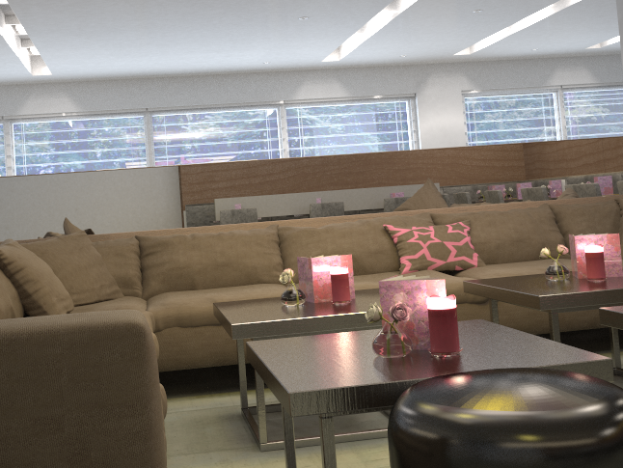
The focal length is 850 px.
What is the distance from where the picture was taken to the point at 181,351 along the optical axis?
3.49m

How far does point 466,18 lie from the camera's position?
28.0ft

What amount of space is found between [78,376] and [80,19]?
660 cm

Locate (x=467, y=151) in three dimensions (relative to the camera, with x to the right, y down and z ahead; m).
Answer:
(0.84, -0.44, 4.62)

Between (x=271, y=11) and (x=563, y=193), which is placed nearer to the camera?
(x=563, y=193)

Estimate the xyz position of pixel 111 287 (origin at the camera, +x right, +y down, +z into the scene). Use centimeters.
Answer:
(-90, 24, 380)

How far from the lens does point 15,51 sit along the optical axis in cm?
842

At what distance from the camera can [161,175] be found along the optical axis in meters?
4.30

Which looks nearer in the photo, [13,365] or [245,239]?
[13,365]

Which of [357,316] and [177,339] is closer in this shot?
[357,316]

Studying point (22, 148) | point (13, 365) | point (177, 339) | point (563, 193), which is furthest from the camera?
point (22, 148)

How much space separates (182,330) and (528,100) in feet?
30.4

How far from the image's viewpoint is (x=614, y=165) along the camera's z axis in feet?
15.7

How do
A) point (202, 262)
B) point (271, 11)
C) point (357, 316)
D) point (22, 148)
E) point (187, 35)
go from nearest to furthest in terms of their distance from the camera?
point (357, 316) < point (202, 262) < point (271, 11) < point (187, 35) < point (22, 148)

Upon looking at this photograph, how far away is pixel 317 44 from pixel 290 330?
23.1ft

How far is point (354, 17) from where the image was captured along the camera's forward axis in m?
8.05

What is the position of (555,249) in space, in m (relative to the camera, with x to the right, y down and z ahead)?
(1.21, 0.07, 4.35)

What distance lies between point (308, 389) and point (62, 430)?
24.0 inches

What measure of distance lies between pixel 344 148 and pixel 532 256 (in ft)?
23.4

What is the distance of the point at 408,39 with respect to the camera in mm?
9398

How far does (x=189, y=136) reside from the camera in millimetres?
10877

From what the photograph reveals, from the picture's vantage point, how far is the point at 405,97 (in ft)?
37.3

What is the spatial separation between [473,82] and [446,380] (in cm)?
1038
